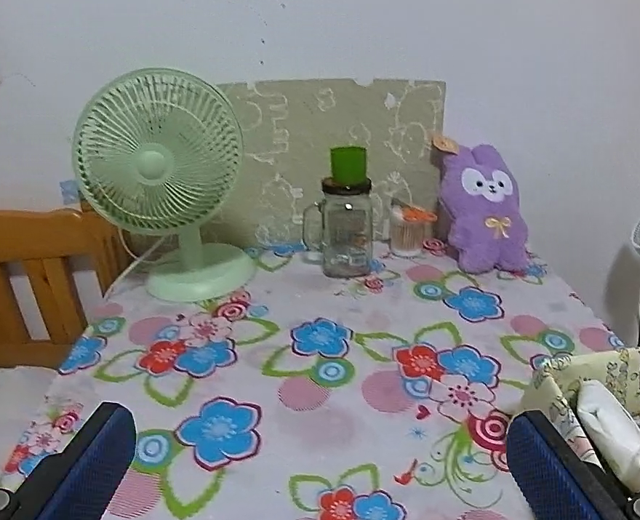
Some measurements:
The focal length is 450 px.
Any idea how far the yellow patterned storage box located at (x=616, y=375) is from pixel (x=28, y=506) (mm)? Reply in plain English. The distance is about 405 millimeters.
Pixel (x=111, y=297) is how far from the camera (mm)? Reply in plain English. Its depth is about 631 millimeters.
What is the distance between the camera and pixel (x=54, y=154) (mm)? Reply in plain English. It's 686 millimeters away.
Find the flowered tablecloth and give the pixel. (x=314, y=390)
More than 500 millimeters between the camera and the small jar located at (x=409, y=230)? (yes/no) Yes.
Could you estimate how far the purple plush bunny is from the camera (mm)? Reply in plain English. I'd estimate 660 millimeters.
